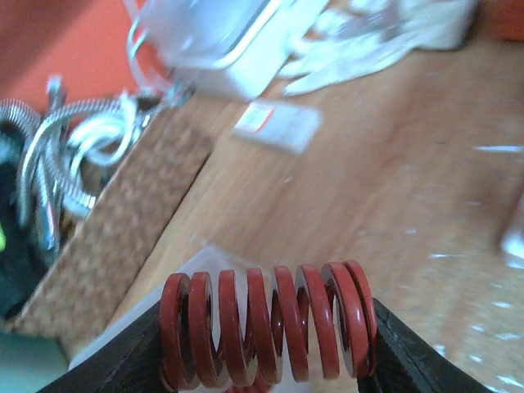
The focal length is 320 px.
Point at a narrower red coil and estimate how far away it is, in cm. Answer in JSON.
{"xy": [191, 359], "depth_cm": 6.3}
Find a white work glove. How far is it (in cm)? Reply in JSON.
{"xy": [430, 24], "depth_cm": 32.0}
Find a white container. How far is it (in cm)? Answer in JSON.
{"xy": [230, 48], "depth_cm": 35.3}
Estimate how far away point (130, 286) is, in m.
0.35
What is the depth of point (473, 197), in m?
0.23
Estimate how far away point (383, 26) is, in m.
0.34
